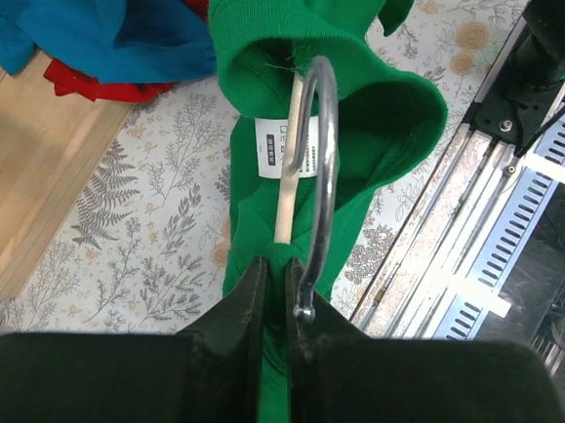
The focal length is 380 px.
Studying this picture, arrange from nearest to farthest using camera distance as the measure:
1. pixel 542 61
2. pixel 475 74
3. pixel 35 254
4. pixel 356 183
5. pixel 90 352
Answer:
1. pixel 90 352
2. pixel 356 183
3. pixel 542 61
4. pixel 475 74
5. pixel 35 254

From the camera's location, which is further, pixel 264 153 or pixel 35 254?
pixel 35 254

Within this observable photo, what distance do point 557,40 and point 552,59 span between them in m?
0.042

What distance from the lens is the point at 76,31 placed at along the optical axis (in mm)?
515

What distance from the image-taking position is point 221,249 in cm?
49.8

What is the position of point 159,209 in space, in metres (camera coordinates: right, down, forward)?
(-0.169, -0.003, 0.520)

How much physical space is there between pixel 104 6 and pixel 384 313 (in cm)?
49.5

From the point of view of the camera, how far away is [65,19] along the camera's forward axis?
52.0cm

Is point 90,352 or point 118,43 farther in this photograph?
point 118,43

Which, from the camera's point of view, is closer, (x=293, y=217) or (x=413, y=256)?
(x=293, y=217)

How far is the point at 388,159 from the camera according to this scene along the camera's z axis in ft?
0.642

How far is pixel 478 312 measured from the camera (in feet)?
1.438

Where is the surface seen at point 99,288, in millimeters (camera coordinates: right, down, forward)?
(-252, 107, 517)

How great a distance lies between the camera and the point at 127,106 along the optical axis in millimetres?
536

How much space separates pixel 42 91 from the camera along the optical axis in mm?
572

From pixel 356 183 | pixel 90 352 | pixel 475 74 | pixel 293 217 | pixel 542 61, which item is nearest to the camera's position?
pixel 90 352

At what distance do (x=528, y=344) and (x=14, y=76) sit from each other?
0.799m

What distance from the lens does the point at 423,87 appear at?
0.171 metres

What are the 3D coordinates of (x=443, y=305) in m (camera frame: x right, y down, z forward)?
(0.190, 0.111, 0.445)

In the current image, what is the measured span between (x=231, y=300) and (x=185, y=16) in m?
0.487

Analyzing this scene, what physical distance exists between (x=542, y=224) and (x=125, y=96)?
545 millimetres

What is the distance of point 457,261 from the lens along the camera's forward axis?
0.450m

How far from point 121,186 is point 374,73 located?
469 mm
